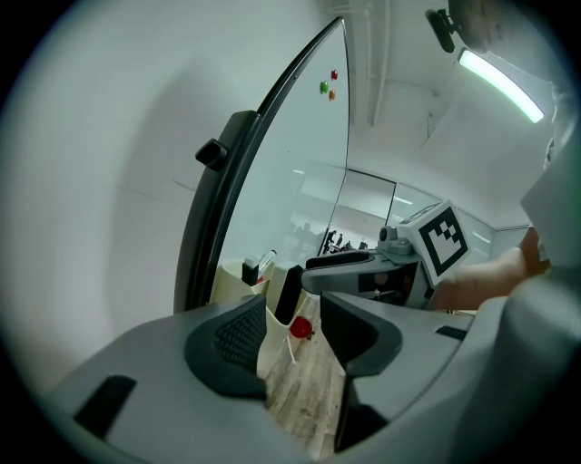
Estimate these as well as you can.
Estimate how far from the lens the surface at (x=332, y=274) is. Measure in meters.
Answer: 0.131 meters.
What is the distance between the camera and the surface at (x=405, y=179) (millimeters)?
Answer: 1871 millimeters.
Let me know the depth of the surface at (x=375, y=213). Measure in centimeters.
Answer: 275.3 centimeters.
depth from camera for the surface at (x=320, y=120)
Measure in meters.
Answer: 0.277 meters.
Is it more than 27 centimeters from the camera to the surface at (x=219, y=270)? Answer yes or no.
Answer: No.
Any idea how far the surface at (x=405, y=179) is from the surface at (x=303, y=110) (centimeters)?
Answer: 263.5 centimeters.
